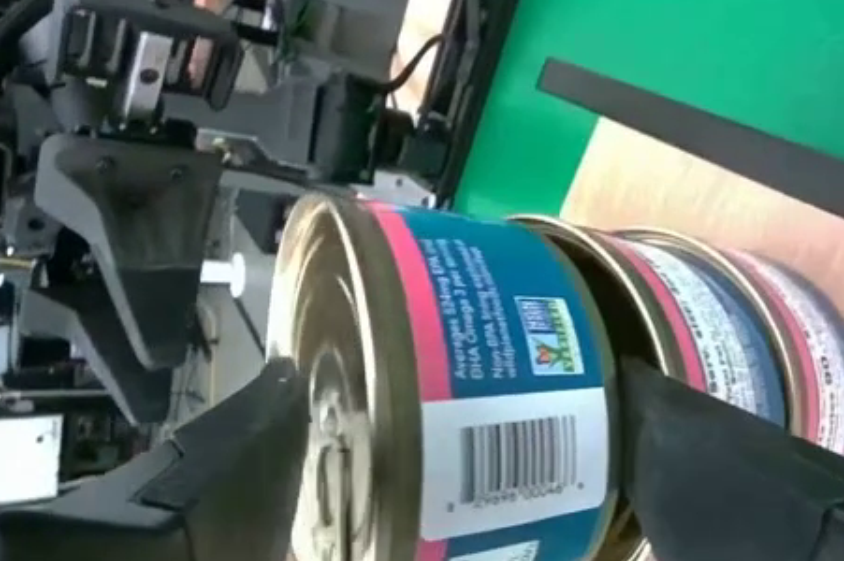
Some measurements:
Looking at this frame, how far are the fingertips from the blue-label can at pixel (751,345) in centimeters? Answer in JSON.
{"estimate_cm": 6.1}
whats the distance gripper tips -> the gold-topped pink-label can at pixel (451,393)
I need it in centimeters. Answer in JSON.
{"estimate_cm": 2.1}
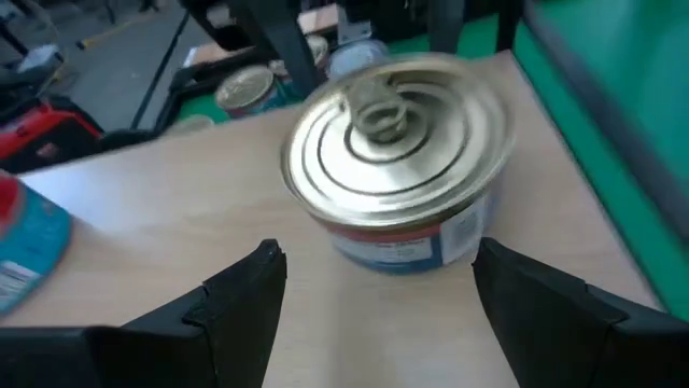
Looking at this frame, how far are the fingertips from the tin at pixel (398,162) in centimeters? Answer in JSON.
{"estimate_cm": 3.6}
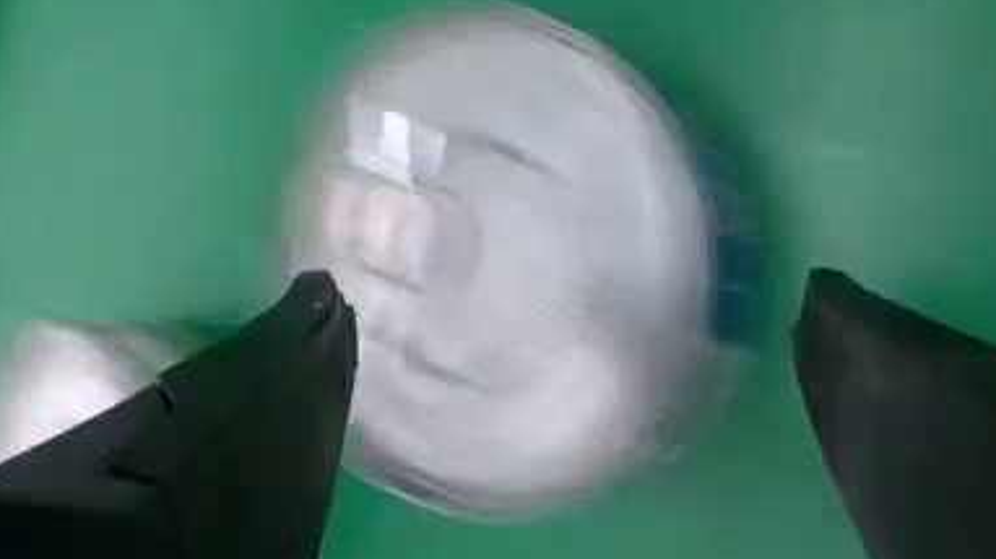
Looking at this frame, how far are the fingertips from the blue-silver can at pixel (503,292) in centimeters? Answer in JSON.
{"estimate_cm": 4.0}
